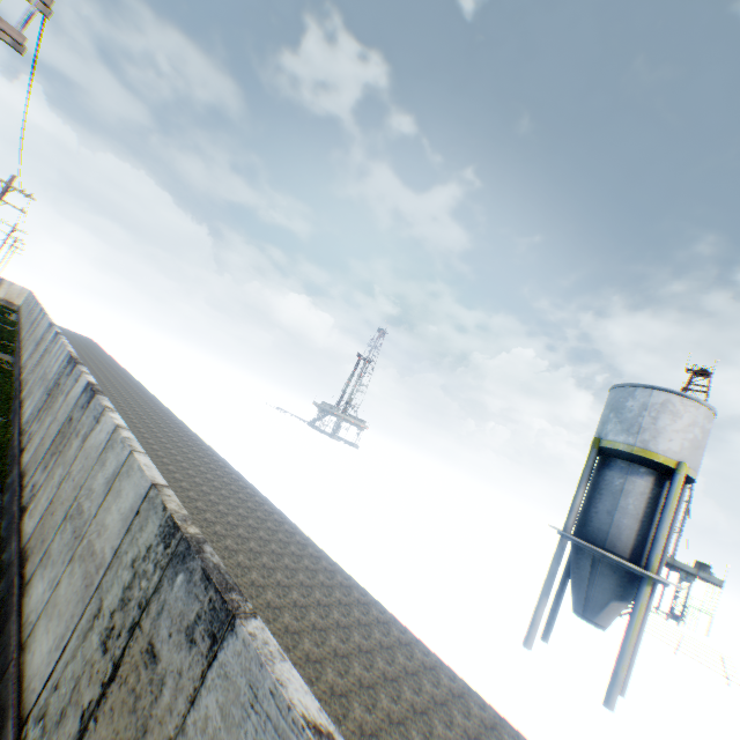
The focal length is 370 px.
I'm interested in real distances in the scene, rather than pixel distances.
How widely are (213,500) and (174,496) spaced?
1333 centimetres

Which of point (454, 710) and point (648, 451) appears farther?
point (648, 451)

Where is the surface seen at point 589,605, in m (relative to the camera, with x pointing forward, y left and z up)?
(15.86, -9.39, -10.09)

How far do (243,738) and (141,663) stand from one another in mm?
1588

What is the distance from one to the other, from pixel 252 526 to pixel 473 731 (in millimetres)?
10035

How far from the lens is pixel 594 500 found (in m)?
16.9

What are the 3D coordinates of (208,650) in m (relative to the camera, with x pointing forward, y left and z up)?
(2.87, 1.25, -2.18)

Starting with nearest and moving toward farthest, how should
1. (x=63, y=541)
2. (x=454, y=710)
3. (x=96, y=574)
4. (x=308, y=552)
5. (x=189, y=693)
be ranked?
(x=189, y=693) → (x=96, y=574) → (x=63, y=541) → (x=454, y=710) → (x=308, y=552)

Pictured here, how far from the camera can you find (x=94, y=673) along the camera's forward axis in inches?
147

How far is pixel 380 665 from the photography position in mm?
10000

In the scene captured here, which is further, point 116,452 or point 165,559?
point 116,452

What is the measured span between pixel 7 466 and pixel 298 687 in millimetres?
13215

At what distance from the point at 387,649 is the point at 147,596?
9796 mm

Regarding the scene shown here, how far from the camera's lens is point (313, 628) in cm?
1027

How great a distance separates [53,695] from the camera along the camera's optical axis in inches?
159

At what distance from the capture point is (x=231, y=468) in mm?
22906

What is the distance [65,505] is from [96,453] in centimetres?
99

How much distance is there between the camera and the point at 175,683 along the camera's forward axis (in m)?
2.95

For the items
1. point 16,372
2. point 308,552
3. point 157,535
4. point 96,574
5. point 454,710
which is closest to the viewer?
point 157,535

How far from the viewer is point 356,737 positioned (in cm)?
732

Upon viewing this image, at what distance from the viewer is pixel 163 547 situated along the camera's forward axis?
388cm

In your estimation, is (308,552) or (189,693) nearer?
(189,693)

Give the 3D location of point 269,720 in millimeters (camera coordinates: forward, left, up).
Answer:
(2303, 622, -2184)
